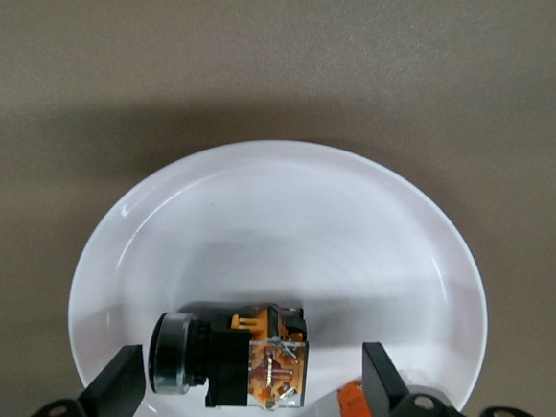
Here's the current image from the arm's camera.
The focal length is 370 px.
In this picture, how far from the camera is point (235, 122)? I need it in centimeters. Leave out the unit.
15.7
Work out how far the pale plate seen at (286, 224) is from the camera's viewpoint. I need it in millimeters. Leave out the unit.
165
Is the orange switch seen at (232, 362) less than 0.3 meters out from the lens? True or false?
true
